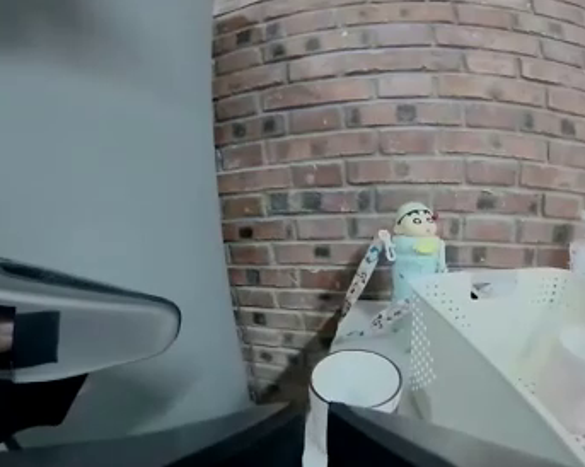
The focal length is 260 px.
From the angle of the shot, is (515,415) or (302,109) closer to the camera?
(515,415)

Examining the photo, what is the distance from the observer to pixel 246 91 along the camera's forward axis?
1.913ft

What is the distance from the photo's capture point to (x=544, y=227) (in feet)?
1.34

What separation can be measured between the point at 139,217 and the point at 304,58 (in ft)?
1.53

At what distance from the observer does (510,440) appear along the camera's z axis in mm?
79

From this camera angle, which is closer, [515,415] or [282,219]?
[515,415]

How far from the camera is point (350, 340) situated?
387 mm

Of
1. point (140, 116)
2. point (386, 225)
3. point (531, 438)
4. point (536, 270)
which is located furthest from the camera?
point (386, 225)

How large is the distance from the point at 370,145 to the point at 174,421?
2.122 ft

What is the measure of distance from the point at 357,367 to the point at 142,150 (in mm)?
413

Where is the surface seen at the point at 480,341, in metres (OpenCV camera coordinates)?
(0.244, 0.134, 0.264)

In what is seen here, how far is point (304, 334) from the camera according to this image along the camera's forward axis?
0.62 meters

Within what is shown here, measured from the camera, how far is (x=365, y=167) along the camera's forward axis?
524 millimetres

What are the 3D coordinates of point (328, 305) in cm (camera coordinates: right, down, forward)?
(8.5, 17.2, 59.2)

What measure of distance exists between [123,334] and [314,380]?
0.15 meters

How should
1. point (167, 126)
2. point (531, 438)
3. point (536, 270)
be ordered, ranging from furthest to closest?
1. point (167, 126)
2. point (536, 270)
3. point (531, 438)

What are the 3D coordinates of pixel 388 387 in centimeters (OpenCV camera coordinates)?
(7.3, 11.8, 16.7)

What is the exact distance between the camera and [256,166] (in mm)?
600

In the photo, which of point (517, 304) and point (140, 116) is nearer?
point (517, 304)

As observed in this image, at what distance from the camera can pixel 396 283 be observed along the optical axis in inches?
15.55

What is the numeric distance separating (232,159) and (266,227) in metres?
0.18

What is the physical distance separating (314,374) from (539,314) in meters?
0.33

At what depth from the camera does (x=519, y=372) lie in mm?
252
